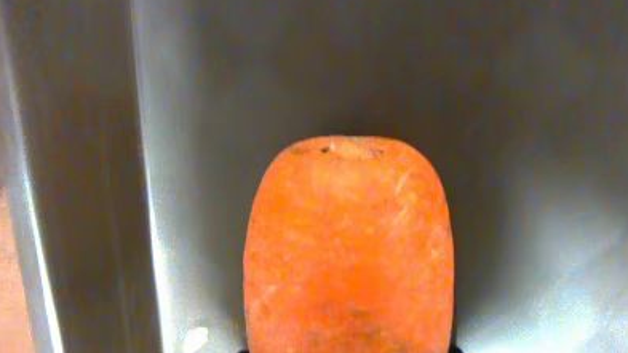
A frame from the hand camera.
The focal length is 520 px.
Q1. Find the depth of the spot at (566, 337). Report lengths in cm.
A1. 9.1 cm or so.

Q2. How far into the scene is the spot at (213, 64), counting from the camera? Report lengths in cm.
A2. The camera is 8.8 cm from the spot at (213, 64).

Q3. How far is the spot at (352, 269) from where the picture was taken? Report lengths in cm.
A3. 7.1 cm or so.

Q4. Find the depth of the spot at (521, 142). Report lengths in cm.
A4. The camera is 8.2 cm from the spot at (521, 142).

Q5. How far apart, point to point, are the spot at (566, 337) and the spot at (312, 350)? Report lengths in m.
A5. Roughly 0.050 m.

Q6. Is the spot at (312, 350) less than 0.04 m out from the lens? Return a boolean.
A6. false

